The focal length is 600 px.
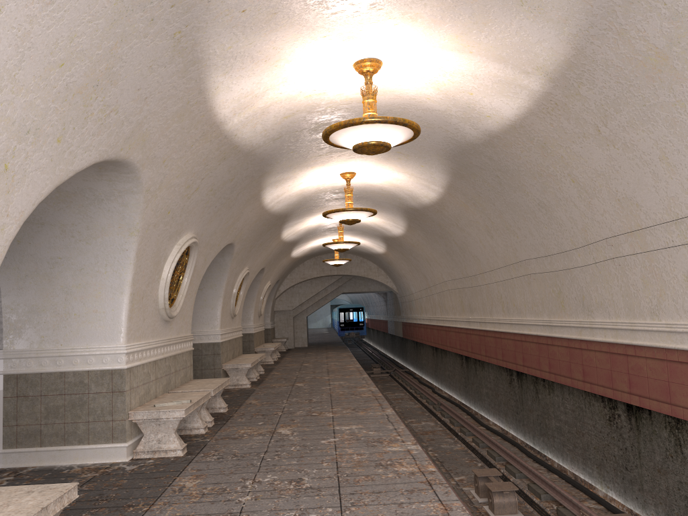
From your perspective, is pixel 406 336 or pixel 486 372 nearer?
pixel 486 372

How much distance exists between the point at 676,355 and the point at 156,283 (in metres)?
5.84

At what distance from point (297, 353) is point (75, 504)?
720 inches

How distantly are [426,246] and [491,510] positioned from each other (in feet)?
27.9

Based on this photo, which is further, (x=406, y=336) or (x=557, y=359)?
(x=406, y=336)

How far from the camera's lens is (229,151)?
281 inches

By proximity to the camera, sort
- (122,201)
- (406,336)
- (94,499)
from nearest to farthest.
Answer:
(94,499) < (122,201) < (406,336)

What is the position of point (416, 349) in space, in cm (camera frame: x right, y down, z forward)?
(279, 348, 2277)

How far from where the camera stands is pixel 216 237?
964 cm

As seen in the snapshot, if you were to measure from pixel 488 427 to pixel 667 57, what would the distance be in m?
9.10

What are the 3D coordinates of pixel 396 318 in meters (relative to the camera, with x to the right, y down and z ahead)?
(2.44, 2.85, 27.91)

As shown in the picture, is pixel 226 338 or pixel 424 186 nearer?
pixel 424 186

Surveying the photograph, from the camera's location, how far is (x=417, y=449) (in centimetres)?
629

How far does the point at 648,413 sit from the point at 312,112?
5180mm

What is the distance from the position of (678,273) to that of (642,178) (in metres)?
0.96

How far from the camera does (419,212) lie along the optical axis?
42.2 ft

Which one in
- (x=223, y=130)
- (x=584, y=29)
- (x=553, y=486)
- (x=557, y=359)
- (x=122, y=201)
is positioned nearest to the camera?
(x=584, y=29)

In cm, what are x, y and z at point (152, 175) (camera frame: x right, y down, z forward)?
(-186, -80, 581)

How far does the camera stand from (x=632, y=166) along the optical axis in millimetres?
5653

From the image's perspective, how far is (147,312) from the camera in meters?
7.22

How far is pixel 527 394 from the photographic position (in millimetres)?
10472

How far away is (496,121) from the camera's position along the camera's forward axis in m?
6.92

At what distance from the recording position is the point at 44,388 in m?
6.36
